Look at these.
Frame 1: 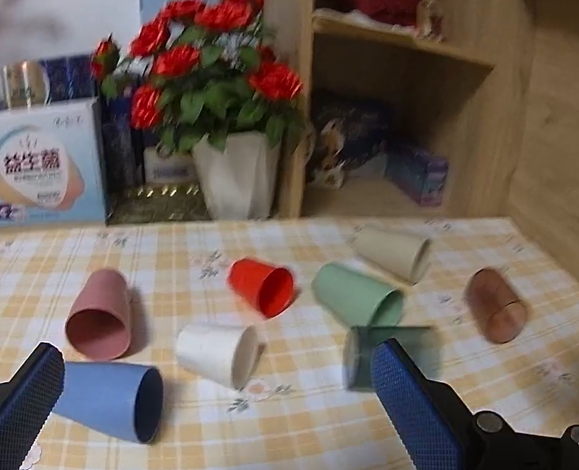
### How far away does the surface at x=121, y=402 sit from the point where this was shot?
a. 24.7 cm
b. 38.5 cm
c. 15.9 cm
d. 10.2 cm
a.

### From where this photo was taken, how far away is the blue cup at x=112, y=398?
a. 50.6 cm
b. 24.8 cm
b.

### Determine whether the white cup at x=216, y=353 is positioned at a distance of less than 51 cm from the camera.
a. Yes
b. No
a.

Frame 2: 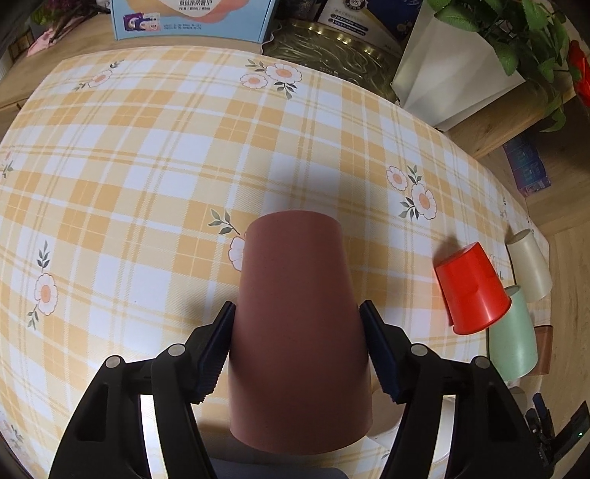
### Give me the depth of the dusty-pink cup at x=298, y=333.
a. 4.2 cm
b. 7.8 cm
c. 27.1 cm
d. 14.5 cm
b.

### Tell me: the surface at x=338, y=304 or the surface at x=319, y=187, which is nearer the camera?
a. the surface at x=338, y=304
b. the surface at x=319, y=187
a.

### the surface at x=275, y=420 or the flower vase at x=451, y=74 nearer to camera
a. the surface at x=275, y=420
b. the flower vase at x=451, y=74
a.

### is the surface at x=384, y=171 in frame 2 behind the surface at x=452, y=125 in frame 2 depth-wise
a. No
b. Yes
a.

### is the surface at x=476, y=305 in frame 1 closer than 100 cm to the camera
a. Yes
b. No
a.

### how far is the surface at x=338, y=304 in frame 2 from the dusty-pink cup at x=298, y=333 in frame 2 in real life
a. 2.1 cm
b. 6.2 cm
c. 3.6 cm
a.

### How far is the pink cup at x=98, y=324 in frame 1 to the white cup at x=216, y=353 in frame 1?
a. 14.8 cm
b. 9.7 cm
a.

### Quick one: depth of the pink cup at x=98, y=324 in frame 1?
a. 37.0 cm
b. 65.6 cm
a.

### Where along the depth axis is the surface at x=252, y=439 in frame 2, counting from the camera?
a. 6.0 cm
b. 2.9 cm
a.

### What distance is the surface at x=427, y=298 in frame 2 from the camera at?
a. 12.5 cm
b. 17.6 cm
b.

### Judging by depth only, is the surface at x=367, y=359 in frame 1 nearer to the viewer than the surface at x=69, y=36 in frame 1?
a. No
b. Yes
b.

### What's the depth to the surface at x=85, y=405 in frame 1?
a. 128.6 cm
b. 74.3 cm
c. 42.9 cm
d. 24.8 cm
d.

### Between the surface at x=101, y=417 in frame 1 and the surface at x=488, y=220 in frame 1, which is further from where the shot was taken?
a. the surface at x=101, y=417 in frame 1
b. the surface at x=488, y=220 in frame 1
b.

